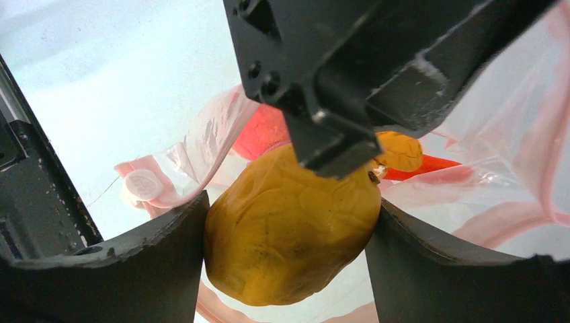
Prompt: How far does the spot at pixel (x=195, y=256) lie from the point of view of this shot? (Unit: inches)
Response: 4.7 inches

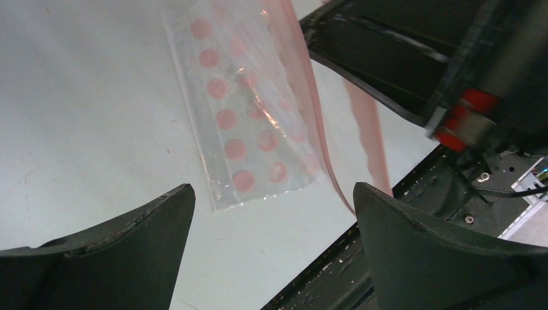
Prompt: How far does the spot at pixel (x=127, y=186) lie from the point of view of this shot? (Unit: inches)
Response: 13.2 inches

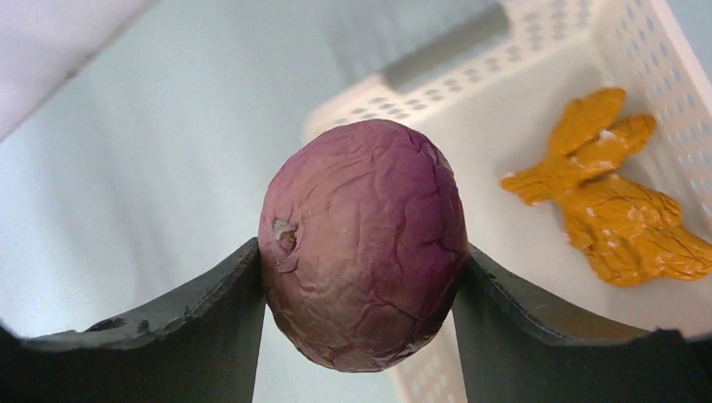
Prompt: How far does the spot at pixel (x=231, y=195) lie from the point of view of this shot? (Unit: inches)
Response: 16.8 inches

